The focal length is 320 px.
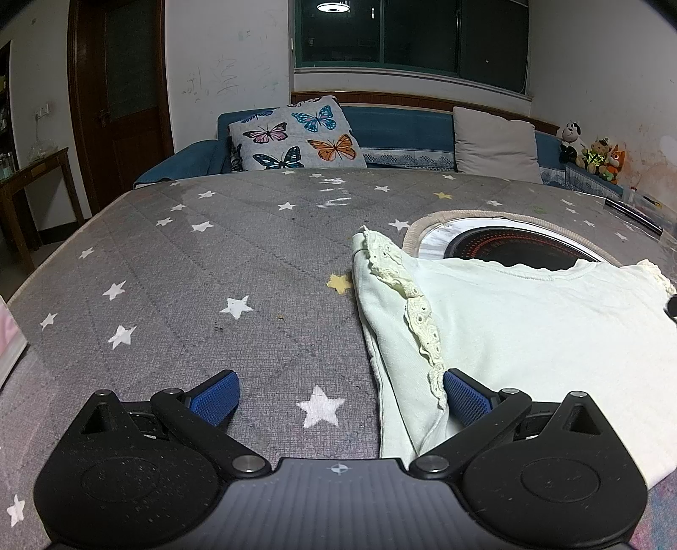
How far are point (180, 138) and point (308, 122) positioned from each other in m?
0.922

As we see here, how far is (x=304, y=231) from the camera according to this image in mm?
306

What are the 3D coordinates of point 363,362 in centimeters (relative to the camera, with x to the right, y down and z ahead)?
(1.2, 3.7, 17.6)

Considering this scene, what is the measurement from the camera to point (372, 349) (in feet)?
0.569

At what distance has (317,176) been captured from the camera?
0.459m

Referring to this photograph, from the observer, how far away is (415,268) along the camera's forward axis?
225 millimetres

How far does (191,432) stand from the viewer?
7.0 centimetres

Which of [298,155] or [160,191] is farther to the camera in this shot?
[298,155]

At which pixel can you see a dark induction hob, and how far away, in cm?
[508,250], 29.6 cm

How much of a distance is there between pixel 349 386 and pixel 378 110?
1.784 metres

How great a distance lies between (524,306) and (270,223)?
0.256 m

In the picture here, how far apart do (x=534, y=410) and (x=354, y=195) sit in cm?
35.4

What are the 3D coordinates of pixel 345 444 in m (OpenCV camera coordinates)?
(0.001, 0.069, 0.135)

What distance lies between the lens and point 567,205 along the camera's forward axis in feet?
1.436

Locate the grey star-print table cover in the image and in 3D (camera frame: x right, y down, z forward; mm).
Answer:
[212,262], at (-115, -30, 260)

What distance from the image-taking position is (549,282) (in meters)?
0.235

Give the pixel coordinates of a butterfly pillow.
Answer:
[296,140]

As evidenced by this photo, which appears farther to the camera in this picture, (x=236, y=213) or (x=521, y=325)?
(x=236, y=213)

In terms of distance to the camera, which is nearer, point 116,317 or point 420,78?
point 116,317

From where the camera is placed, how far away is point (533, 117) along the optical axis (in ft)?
6.889
